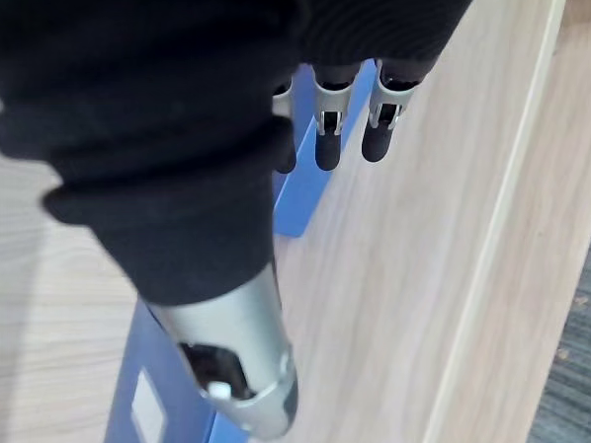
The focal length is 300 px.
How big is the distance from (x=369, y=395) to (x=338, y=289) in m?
0.065

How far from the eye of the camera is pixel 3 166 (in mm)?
287

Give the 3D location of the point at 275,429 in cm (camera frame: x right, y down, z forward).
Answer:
(-0.6, 6.0, 8.4)

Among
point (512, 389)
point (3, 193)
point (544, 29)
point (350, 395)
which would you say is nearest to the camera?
point (544, 29)

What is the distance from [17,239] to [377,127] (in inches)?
14.67

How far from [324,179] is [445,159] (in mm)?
86

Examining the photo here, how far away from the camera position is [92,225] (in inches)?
1.88

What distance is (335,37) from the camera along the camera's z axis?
0.064m

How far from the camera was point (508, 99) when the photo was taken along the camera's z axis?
0.496 ft

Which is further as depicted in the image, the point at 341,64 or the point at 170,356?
the point at 170,356

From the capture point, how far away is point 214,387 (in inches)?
2.62

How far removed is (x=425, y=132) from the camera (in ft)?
0.587

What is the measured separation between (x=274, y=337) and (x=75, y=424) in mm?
496

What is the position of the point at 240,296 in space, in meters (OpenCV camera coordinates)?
(-0.011, 0.015, 0.060)

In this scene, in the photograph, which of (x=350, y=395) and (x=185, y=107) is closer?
(x=185, y=107)

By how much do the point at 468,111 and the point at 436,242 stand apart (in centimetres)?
7.2

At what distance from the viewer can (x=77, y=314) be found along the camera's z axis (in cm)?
36.6

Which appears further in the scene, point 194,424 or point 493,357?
point 493,357

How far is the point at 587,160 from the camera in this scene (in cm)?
44.1

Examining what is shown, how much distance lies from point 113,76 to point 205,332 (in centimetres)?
4.7

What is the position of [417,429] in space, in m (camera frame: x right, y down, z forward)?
(0.063, 0.108, 0.150)

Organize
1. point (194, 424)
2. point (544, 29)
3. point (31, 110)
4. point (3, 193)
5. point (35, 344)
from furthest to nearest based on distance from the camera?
point (35, 344) → point (3, 193) → point (194, 424) → point (544, 29) → point (31, 110)

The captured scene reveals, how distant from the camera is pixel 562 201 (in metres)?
0.450
